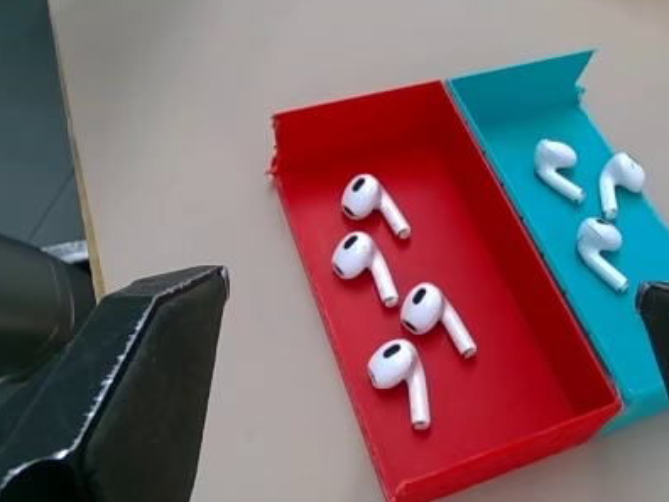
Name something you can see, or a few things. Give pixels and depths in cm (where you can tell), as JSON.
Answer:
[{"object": "blue tray", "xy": [652, 262], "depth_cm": 25.3}, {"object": "red tray", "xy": [509, 431]}]

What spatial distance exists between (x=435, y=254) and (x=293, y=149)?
7.0 cm

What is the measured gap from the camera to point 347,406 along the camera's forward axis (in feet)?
0.739

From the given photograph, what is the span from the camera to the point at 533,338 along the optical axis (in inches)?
9.20

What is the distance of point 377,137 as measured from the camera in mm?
278

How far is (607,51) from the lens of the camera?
324 millimetres

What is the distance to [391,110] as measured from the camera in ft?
0.884

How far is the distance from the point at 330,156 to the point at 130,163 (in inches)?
3.29

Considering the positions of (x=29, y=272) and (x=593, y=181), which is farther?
(x=29, y=272)

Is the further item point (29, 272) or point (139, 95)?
point (29, 272)

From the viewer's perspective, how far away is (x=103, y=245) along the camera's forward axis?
0.264 m

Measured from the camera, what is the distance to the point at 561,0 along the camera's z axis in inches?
13.65

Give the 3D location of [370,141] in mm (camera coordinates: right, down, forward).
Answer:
(16, -46, 279)

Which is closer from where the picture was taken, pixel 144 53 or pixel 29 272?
pixel 144 53

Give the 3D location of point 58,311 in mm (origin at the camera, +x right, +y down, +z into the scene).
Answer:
(-185, 41, 467)

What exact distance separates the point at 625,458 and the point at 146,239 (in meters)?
0.190

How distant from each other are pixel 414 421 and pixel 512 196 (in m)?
0.087

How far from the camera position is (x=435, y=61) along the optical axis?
0.320 metres
